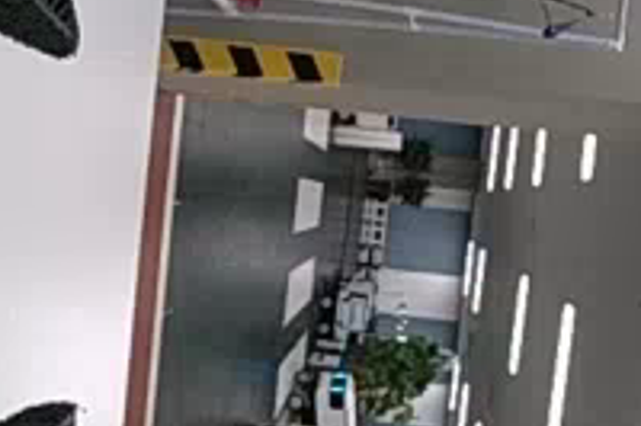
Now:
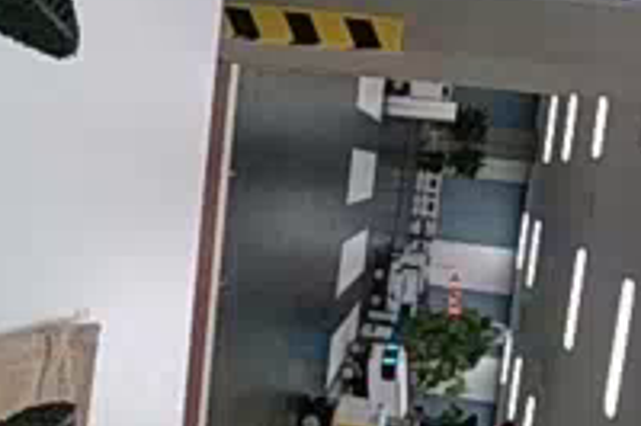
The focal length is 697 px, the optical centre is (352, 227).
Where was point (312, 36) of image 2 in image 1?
[255, 69]
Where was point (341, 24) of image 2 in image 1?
[283, 57]
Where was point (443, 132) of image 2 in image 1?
[390, 162]
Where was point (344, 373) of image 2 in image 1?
[292, 402]
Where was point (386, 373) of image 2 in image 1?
[334, 401]
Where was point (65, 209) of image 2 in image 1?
[9, 236]
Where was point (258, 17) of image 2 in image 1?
[201, 50]
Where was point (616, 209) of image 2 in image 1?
[556, 236]
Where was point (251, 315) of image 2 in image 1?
[196, 345]
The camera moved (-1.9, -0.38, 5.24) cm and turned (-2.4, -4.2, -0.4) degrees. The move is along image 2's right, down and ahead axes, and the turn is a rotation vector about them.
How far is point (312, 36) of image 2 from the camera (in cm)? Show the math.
Match in image 1: (255, 69)
Lens distortion: small
Without the rotation = (255, 69) rotated by (2.4, 4.2, 0.4) degrees = (307, 39)
Shift in x = 307 - 312 = -5 px, too small to triangulate
Depth by eye ≈ 211.9 cm
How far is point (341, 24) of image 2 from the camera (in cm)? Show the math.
Match in image 1: (283, 57)
Lens distortion: small
Without the rotation = (283, 57) rotated by (2.4, 4.2, 0.4) degrees = (335, 26)
Shift in x = 335 - 341 = -6 px, too small to triangulate
Depth by eye ≈ 207.3 cm
